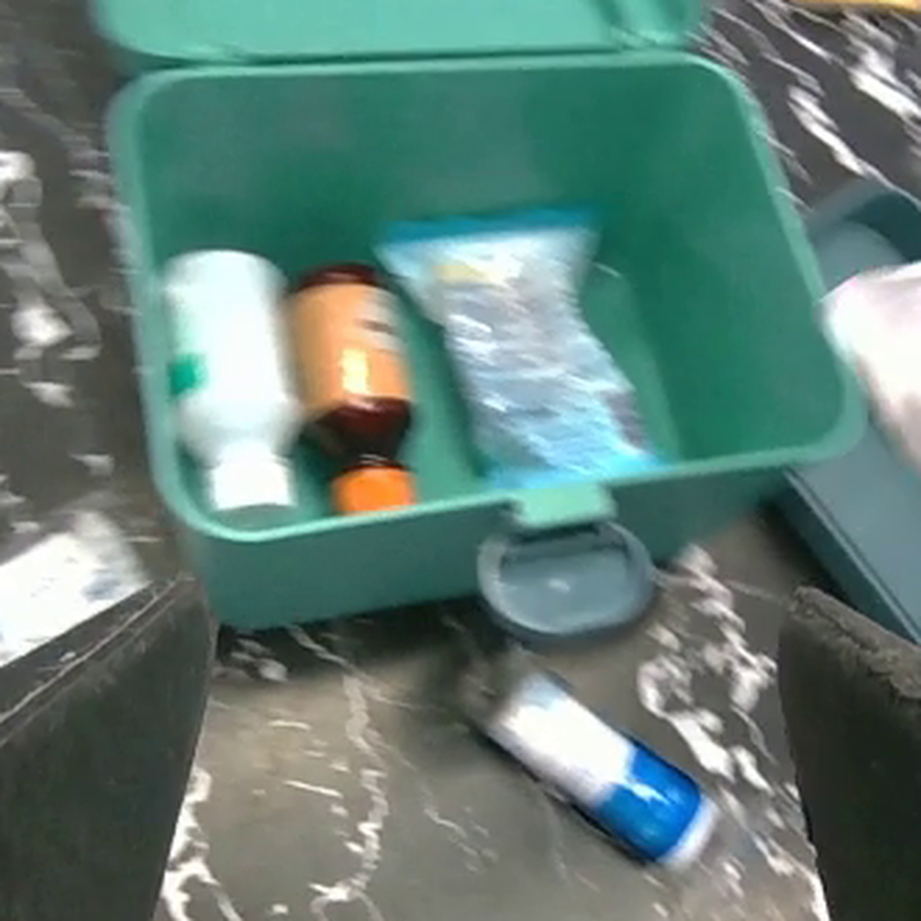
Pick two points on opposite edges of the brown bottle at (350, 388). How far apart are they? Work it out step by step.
True size ~ 3.8 cm
Edge pixels: (303, 396), (405, 379)
Size in the image = sqrt((405 - 303)**2 + (396 - 379)**2) = 103 px
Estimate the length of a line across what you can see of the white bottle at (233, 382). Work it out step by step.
True size ~ 9.8 cm
Edge pixels: (216, 252), (250, 510)
Size in the image = sqrt((250 - 216)**2 + (510 - 252)**2) = 260 px
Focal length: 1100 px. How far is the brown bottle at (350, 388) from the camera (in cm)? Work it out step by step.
Depth = focal length * true size / size in the image = 1100 * 3.8 / 103 = 40.6 cm
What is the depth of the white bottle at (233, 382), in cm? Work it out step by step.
Depth = focal length * true size / size in the image = 1100 * 9.8 / 260 = 41.5 cm
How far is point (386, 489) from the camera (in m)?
0.395
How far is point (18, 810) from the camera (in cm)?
9.1
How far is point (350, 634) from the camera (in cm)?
41.0
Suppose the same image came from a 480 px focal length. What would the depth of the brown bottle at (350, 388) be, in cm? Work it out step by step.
Depth = focal length * true size / size in the image = 480 * 3.8 / 103 = 17.7 cm
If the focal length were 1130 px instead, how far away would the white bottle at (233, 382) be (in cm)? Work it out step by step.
Depth = focal length * true size / size in the image = 1130 * 9.8 / 260 = 42.6 cm
